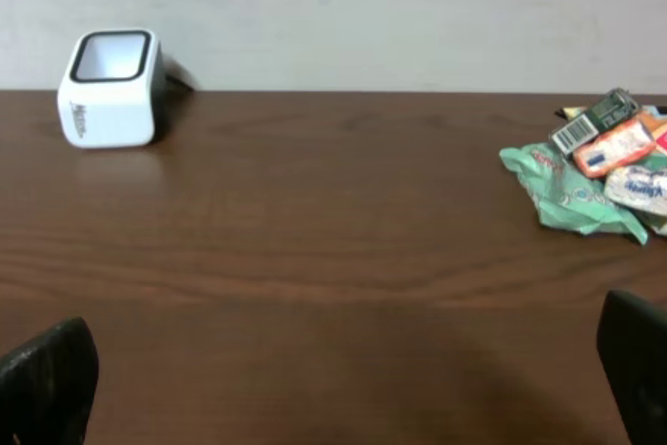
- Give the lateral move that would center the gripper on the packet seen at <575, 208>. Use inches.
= right: 7.0
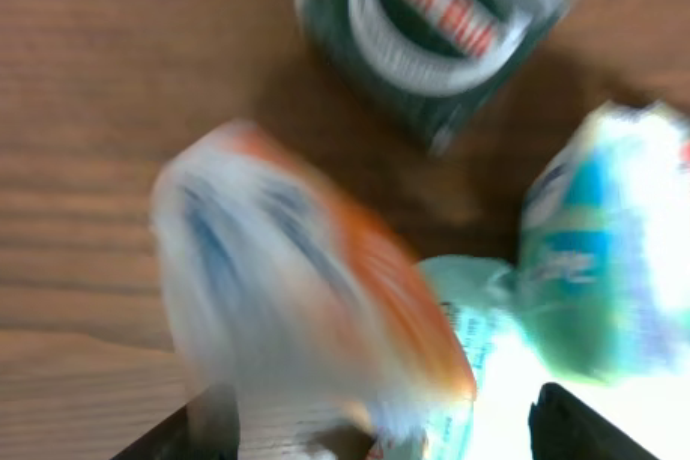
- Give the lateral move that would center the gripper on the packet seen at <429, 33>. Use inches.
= right: 0.6
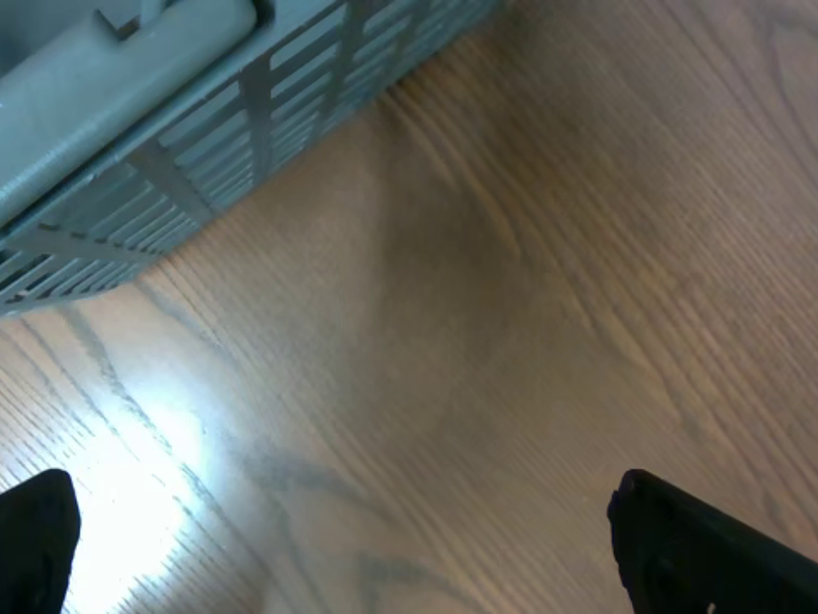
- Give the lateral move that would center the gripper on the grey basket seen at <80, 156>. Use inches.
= left: 2.0
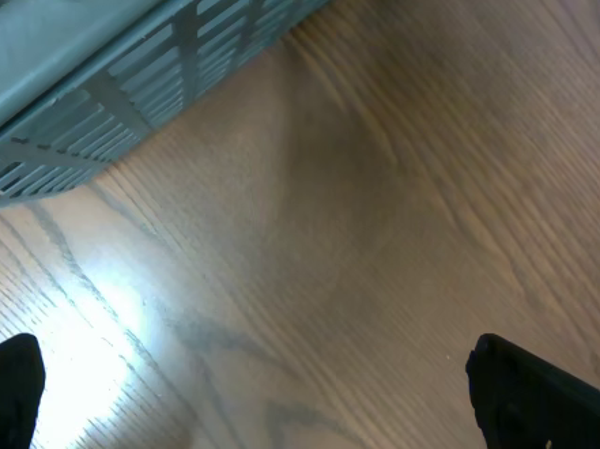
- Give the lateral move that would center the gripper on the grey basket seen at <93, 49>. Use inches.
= left: 1.6
